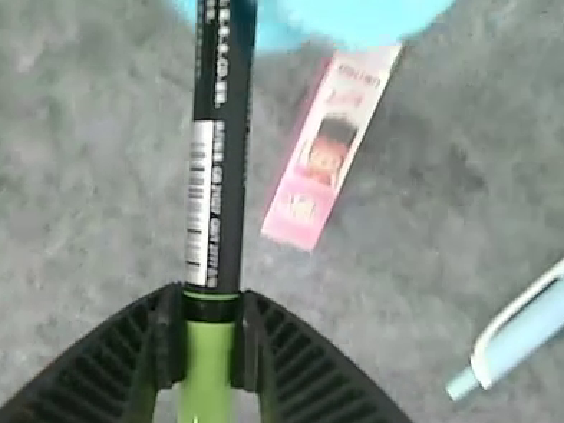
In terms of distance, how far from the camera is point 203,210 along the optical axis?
120mm

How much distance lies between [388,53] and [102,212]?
9.3 centimetres

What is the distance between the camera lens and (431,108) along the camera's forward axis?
18.8cm

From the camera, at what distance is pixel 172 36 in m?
0.175

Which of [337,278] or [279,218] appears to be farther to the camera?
[337,278]

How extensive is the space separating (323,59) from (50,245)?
97mm

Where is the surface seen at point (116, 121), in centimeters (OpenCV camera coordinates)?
(-4.7, -2.6, 18.1)

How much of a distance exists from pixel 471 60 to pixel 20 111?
0.126 metres

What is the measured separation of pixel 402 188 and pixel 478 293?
0.043 metres

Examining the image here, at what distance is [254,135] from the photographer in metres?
0.186

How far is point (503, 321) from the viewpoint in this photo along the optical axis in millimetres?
213

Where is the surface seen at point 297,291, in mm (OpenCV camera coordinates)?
(5, 25, 205)

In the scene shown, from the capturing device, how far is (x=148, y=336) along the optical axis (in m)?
0.112

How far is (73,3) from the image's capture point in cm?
16.9

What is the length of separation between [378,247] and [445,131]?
0.040m

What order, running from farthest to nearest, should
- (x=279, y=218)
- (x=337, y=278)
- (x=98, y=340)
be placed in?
(x=337, y=278), (x=279, y=218), (x=98, y=340)

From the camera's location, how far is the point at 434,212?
19.9 centimetres

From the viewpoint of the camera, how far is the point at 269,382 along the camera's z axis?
0.352 ft

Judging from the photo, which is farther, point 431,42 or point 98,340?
point 431,42

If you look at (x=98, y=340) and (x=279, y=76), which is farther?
(x=279, y=76)

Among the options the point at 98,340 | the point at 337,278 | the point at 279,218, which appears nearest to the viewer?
the point at 98,340

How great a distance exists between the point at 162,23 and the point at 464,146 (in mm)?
92

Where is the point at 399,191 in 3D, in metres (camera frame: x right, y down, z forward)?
(0.035, -0.006, 0.196)
